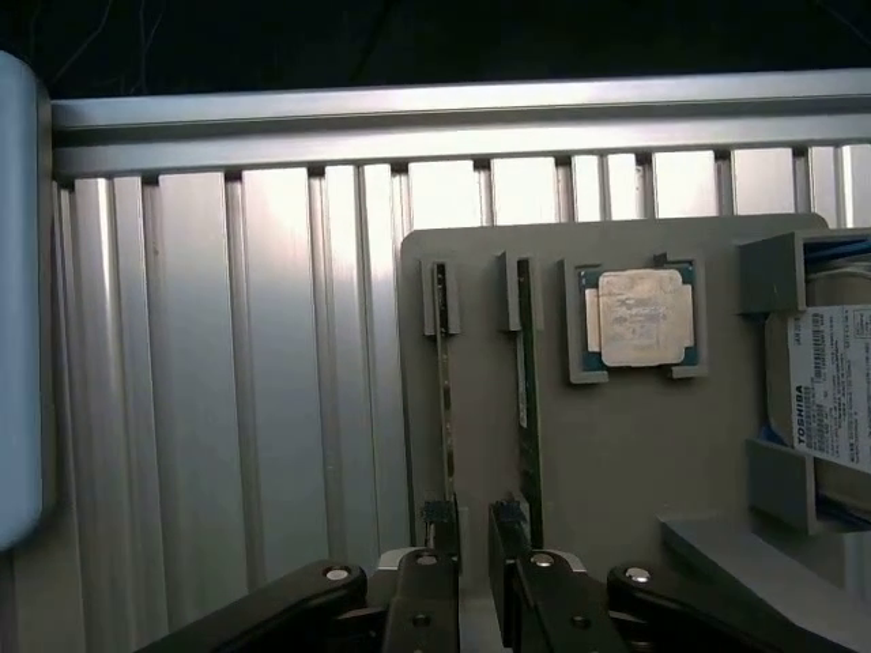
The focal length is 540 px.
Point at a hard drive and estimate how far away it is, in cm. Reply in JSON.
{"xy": [830, 381], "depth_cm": 20.9}
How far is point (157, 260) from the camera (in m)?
0.258
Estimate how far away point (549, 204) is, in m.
0.261
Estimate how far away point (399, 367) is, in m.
0.259
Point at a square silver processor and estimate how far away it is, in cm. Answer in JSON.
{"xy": [641, 314], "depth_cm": 24.0}
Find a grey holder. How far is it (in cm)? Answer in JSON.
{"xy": [641, 448], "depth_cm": 25.4}
